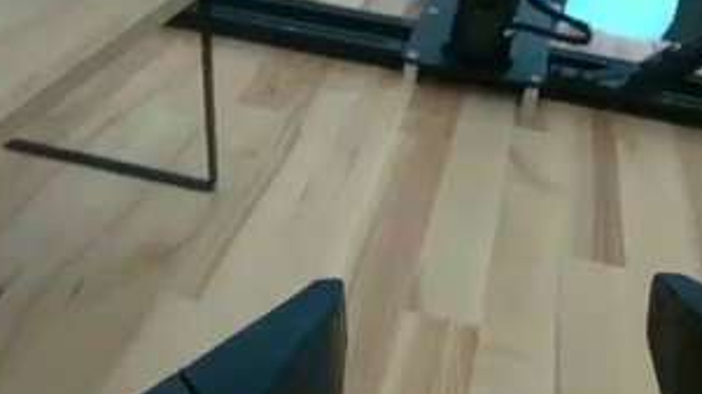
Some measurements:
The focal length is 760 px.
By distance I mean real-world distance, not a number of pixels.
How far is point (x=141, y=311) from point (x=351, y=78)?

around 31.2 centimeters

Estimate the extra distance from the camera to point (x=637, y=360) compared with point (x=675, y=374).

around 32.2 centimeters

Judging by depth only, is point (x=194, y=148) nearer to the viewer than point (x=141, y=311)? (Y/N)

N

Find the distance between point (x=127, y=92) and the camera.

around 61.1 centimeters

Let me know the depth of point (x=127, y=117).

around 57.9 centimeters

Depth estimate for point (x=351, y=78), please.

around 66.1 centimeters

